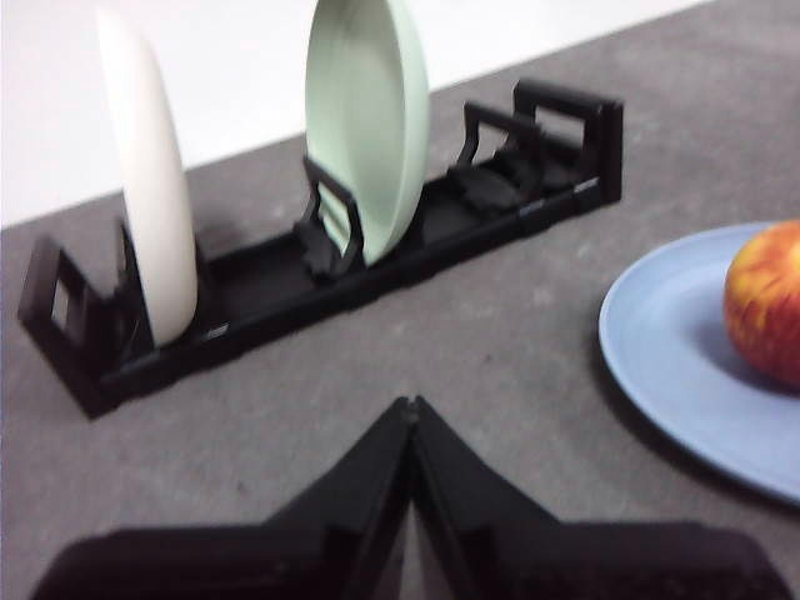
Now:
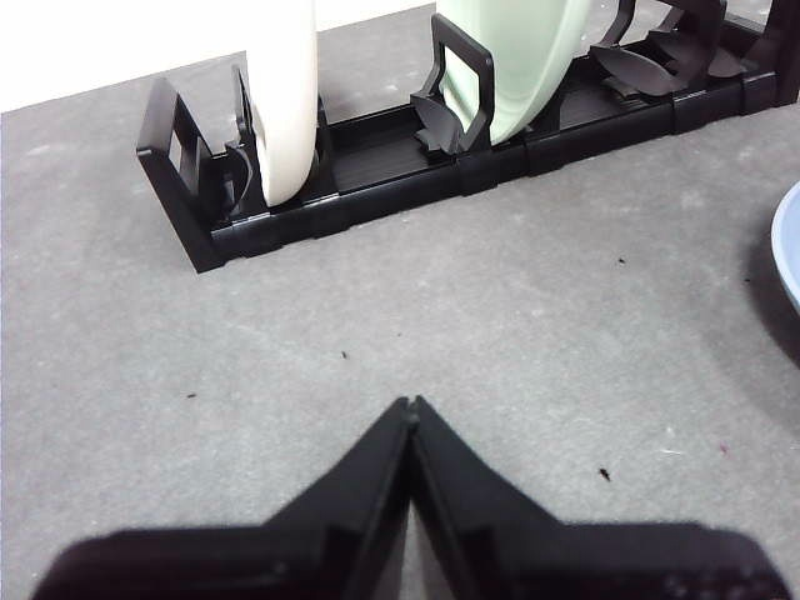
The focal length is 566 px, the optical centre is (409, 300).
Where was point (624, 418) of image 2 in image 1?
hidden
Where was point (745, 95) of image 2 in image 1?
[578, 199]
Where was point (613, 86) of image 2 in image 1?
[470, 201]
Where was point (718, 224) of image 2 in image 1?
[564, 316]
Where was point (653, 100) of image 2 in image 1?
[502, 211]
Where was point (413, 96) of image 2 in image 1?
[295, 224]
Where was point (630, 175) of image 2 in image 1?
[491, 279]
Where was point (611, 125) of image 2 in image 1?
[470, 236]
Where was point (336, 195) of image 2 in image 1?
[225, 326]
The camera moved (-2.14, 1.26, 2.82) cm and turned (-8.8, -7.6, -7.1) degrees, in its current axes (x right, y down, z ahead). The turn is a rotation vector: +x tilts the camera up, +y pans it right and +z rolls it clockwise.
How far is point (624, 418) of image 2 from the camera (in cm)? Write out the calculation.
In image 1: hidden, so can't triangulate
Depth ≈ 22.0 cm
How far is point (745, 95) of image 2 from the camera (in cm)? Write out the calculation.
In image 1: (578, 199)
Lens distortion: small
With the camera's turn undone = (578, 199) rotated by (8.8, 7.6, 7.1) degrees = (690, 127)
Disparity in x = 690 - 745 = -55 px
Pixels from centre = 690 - 409 = 281 px
Depth = (focal length · move right - pixels from centre · move ahead) / disparity = (566 · (-2.14) - 281 · 2.82) / (-55) = (-1211.24 - 792.42) / (-55) = -2003.66 / (-55) = 36.4 cm
